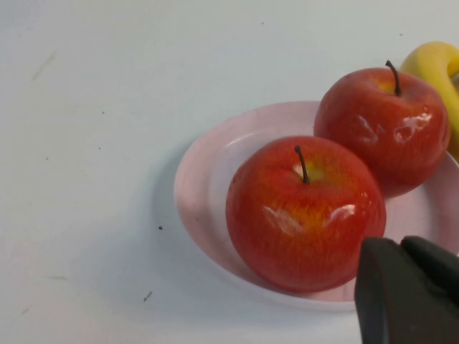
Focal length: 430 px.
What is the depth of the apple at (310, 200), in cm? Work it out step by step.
True size ≈ 7.4 cm
Edge pixels: (260, 276), (345, 148)
Apparent size = sqrt((345 - 260)^2 + (276 - 148)^2) = 154 px
Distance from the camera = focal length * true size / apparent size = 430 * 7.4 / 154 = 20.7 cm
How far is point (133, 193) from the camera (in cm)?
30.5
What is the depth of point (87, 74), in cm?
43.9
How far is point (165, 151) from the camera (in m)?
0.338
